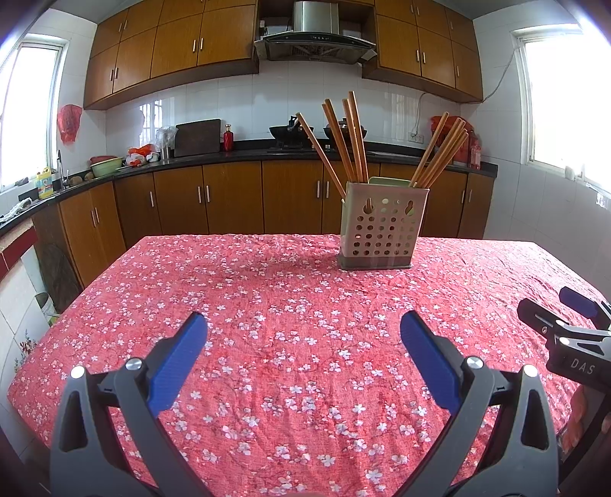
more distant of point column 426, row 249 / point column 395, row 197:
point column 426, row 249
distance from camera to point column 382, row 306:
29.0 cm
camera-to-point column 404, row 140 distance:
185.7 cm
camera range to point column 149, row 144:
162.2 cm
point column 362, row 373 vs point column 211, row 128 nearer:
point column 362, row 373
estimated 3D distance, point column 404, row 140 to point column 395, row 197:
195.4 cm
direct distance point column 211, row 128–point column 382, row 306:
192.7 cm
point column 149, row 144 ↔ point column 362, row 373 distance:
229.7 cm
